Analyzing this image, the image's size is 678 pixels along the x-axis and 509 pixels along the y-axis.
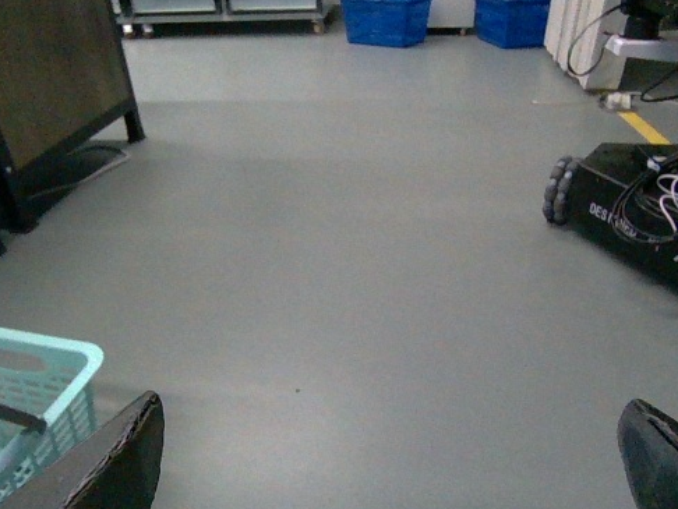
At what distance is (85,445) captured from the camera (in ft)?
0.263

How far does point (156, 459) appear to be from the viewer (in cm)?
9.5

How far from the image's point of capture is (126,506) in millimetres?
82

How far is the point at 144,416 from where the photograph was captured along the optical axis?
8.9cm

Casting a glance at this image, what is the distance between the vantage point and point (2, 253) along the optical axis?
125.2 cm

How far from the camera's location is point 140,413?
88 mm

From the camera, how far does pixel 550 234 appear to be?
4.053ft
